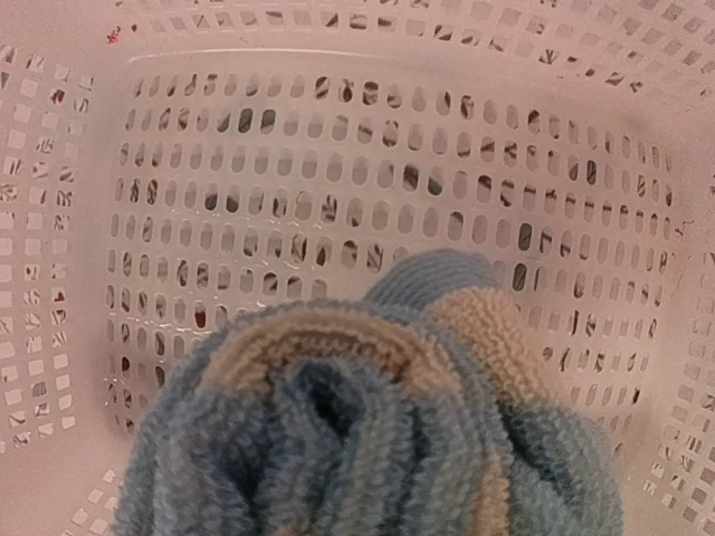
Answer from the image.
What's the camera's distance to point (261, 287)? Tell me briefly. It's roughly 149 mm from the lens.
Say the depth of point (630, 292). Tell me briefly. Roughly 143 mm.
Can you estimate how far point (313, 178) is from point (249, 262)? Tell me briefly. They're about 42 mm apart.
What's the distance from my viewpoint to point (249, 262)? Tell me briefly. Around 148 mm.
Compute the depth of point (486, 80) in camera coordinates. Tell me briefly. About 140 mm.
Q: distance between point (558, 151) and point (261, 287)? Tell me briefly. That's roughly 135 mm.
